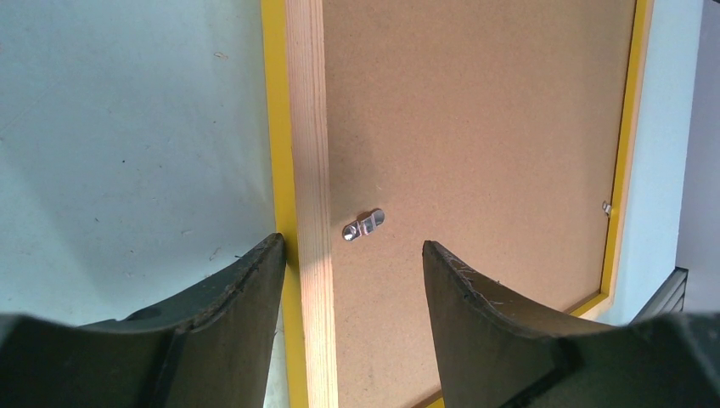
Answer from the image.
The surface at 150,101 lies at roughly 12 centimetres from the camera.
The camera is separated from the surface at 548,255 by 29 centimetres.
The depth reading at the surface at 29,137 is 10 centimetres.
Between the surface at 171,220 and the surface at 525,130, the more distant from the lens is the surface at 525,130.
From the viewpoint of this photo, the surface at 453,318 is 10 centimetres away.
